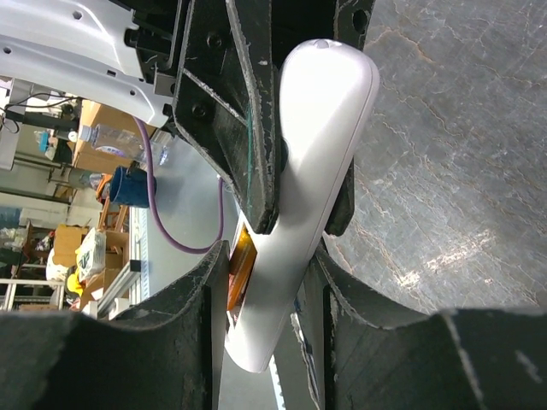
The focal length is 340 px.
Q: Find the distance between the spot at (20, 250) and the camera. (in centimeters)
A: ~406.6 cm.
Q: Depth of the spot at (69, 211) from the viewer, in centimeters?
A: ~460.8 cm.
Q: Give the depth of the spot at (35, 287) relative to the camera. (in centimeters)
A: ~358.5 cm.
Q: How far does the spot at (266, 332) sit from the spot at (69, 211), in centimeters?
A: ~527.9 cm.
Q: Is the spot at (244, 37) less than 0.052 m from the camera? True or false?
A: False.
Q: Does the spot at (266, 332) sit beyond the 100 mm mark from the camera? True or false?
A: True.
